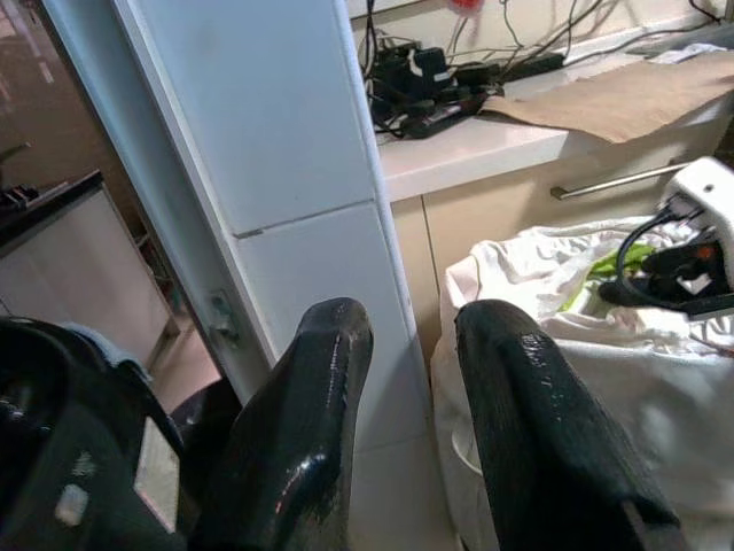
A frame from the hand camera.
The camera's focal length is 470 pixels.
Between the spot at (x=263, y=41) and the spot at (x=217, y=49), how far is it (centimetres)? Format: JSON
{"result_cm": 3.2}
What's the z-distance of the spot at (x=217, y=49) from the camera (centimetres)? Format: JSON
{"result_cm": 31.6}
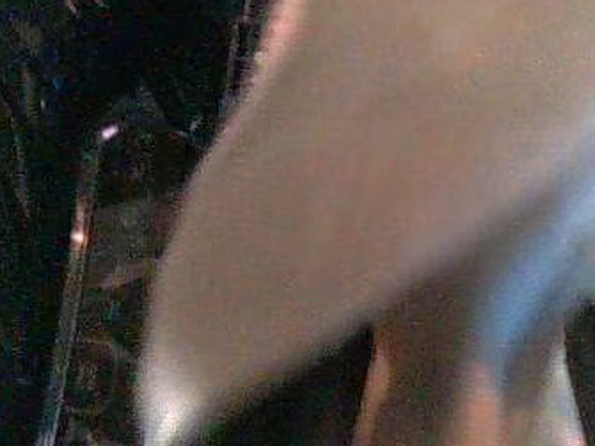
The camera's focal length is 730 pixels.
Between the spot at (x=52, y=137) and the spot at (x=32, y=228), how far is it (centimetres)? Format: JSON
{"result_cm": 4.3}
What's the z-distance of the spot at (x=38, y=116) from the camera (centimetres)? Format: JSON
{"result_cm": 34.5}
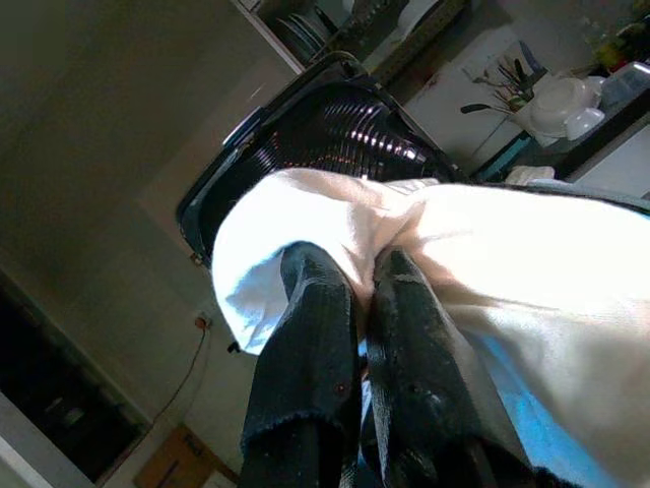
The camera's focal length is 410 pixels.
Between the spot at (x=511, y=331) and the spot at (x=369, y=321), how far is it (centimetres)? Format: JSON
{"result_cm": 3.5}
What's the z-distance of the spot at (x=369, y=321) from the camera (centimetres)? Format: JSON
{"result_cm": 7.8}
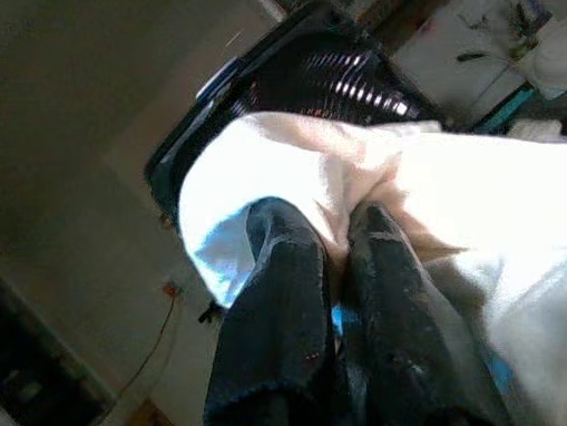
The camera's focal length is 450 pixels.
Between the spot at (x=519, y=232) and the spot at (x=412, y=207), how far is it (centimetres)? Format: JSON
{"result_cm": 2.3}
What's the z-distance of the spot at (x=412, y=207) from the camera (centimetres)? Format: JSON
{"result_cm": 10.4}
